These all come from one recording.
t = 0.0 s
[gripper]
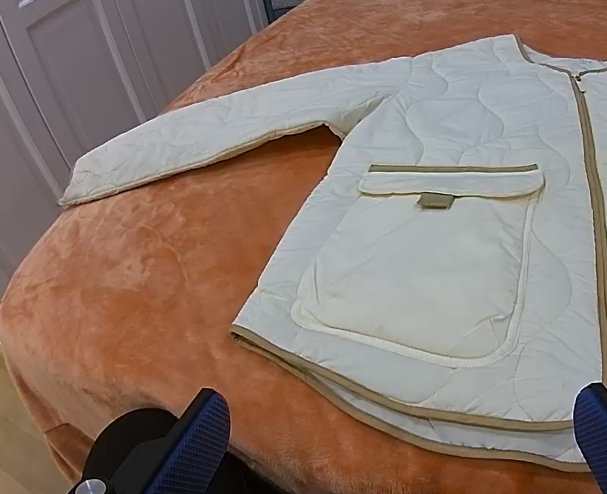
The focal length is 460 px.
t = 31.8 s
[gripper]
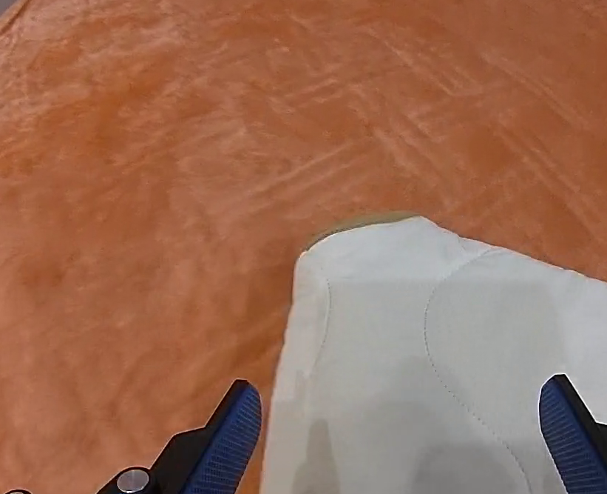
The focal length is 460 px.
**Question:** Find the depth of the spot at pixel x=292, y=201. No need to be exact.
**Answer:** 32 cm.

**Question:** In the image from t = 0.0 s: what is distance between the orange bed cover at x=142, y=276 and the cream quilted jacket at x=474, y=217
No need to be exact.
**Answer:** 30 cm.

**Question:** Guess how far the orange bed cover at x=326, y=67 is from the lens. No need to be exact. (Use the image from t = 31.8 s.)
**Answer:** 40 cm.

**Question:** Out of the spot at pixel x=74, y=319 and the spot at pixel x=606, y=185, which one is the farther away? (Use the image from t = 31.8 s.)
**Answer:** The spot at pixel x=606, y=185.

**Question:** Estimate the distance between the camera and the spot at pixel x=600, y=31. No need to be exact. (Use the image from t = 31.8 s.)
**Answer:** 50 cm.

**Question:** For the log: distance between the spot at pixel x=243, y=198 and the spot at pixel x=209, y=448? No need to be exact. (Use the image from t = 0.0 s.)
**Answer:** 38 cm.

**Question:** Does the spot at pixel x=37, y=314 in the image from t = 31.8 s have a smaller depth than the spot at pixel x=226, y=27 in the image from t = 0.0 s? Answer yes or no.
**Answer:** Yes.

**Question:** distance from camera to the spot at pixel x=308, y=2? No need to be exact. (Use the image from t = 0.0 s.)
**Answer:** 108 cm.

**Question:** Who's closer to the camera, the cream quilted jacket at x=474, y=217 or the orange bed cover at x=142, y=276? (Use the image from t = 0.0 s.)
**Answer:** The cream quilted jacket.

